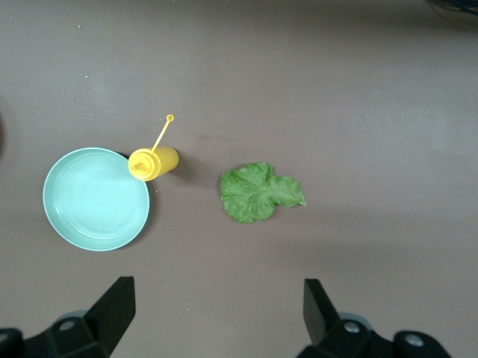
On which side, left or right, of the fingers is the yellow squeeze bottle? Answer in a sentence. That's left.
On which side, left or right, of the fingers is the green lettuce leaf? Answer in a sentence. That's right.
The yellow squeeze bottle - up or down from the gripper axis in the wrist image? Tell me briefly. Up, as the camera sees it.
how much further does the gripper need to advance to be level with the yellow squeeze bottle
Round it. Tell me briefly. Around 25cm forward.
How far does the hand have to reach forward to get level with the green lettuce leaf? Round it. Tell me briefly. Around 39cm to go.
